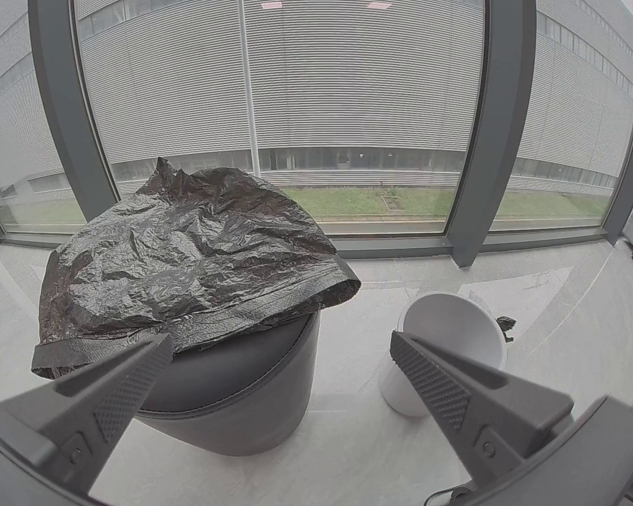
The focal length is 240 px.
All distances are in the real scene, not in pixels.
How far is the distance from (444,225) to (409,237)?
16.7 cm

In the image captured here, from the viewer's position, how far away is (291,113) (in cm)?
61.4

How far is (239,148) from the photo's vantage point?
66.7 cm

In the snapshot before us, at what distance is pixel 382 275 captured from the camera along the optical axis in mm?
850

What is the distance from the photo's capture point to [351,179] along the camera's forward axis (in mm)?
777

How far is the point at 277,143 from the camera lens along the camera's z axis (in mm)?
670

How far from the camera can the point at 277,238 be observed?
9.10 inches

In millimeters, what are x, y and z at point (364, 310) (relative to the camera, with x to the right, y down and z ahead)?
(150, 180, 739)

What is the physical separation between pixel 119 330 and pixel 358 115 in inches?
29.11

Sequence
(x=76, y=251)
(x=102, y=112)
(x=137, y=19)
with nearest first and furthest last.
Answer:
(x=76, y=251), (x=137, y=19), (x=102, y=112)

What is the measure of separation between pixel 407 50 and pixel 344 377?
910mm

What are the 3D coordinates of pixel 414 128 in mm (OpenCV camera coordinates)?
(323, -383, 669)

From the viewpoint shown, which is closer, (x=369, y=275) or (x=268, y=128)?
(x=268, y=128)

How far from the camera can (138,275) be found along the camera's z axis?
0.20 meters

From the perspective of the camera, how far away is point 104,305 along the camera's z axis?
164mm

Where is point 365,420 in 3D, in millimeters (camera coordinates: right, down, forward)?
(124, 393, 502)

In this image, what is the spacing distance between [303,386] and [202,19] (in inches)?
33.53

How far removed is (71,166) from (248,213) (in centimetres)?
79.1

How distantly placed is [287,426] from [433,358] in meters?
0.38

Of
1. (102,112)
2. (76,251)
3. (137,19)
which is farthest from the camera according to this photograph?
(102,112)

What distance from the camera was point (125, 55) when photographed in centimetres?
40.3
